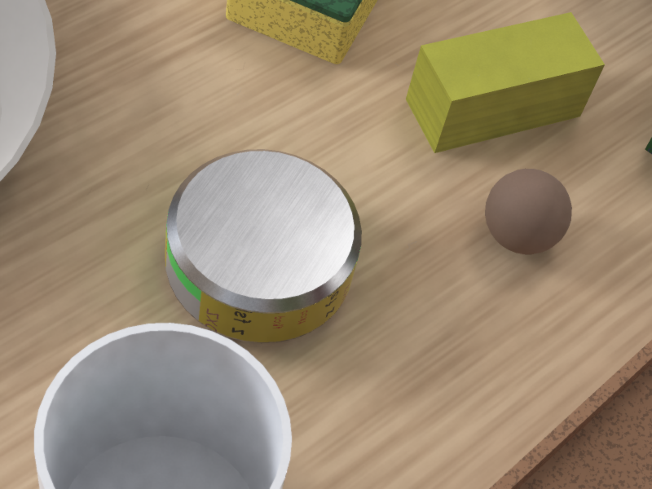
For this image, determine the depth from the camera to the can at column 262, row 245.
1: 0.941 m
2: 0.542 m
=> 2
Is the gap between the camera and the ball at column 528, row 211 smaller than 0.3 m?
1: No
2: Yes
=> 1
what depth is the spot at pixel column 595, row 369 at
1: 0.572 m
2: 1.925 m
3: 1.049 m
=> 1
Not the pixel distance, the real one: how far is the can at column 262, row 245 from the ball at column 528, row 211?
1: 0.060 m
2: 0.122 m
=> 2
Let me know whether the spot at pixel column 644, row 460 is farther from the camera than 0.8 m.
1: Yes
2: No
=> 2
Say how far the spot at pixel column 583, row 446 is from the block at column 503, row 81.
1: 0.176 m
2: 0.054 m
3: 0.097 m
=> 1
